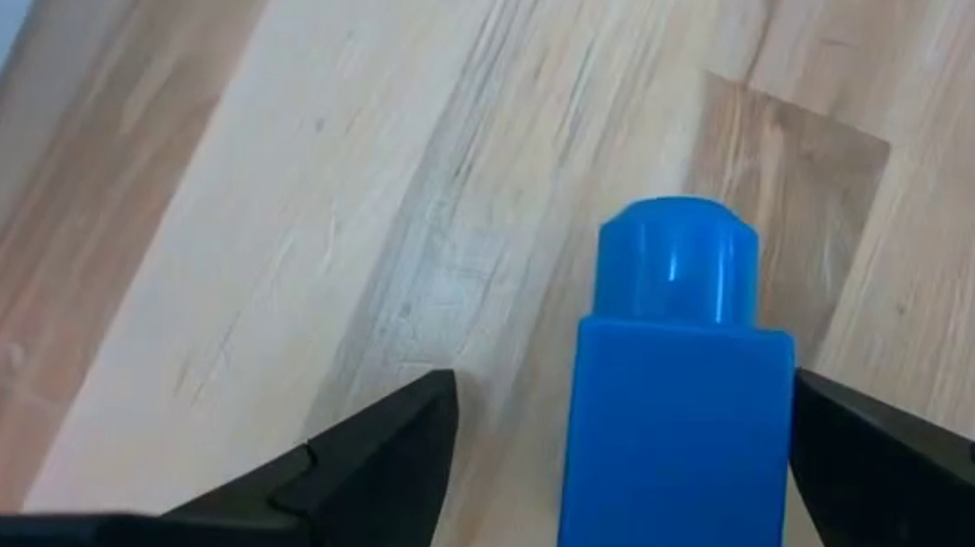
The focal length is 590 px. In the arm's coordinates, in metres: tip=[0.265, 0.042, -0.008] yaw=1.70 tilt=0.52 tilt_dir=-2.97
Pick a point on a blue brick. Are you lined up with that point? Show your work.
Blue brick: pixel (675, 453)
Where the gripper would land: (627, 396)
Error right in the image ≈ 0.005 m
Error up in the image ≈ -0.008 m
Image right, in the arm's axes = (cos(yaw), sin(yaw)) = (cos(1.70), sin(1.70)) = (-0.129, 0.992)
Image up, in the arm's axes = (-sin(yaw), cos(yaw)) = (-0.992, -0.129)
Move = error right · image right + error up · image up = 0.005 · (-0.129, 0.992) + (-0.008) · (-0.992, -0.129) = (0.007, 0.006) m
New position = tip + move = (0.265, 0.042) + (0.007, 0.006) = (0.272, 0.048) m
Distance to move = √(0.007² + 0.006²) = 0.009 m
Lined up (within 0.02 m)? 0.009 < 0.02, so yes
